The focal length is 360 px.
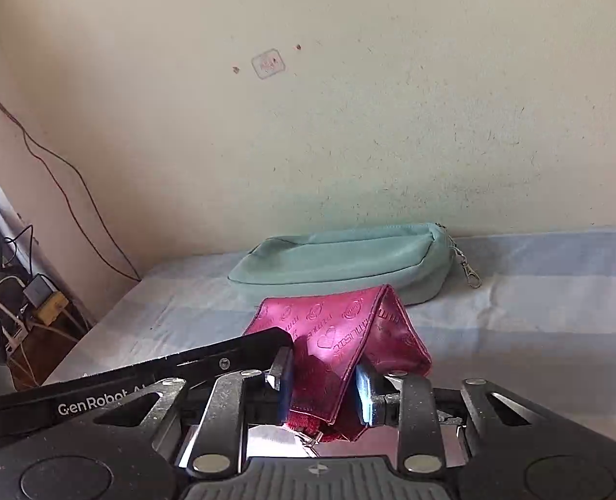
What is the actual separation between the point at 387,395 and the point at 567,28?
0.843 feet

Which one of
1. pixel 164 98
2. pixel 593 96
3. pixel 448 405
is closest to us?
pixel 448 405

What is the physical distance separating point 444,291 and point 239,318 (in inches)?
6.96

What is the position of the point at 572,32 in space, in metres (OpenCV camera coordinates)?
(0.176, -0.153, 0.162)

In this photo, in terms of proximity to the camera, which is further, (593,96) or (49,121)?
(49,121)

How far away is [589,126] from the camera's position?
0.636ft

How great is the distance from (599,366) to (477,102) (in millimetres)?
197

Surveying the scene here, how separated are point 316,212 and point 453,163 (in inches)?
5.80

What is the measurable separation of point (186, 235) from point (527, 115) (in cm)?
43.8

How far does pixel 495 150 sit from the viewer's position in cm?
24.5

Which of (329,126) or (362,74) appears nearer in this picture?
(362,74)

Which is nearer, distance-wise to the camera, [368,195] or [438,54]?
[438,54]

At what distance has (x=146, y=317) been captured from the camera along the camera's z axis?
0.41m

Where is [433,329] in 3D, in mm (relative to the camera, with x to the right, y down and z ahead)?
(83, 52, 226)

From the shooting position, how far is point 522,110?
0.22 metres

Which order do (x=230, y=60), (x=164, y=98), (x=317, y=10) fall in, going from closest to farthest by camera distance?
(x=317, y=10)
(x=230, y=60)
(x=164, y=98)

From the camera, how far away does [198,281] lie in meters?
0.43

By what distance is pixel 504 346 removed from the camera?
7.40 inches

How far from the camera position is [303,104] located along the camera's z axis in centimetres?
29.8

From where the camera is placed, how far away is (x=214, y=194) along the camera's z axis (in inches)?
16.41

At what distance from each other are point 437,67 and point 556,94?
91 mm

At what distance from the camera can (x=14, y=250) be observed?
534 millimetres

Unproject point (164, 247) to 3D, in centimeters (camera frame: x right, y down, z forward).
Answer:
(-22.3, -0.6, 53.2)
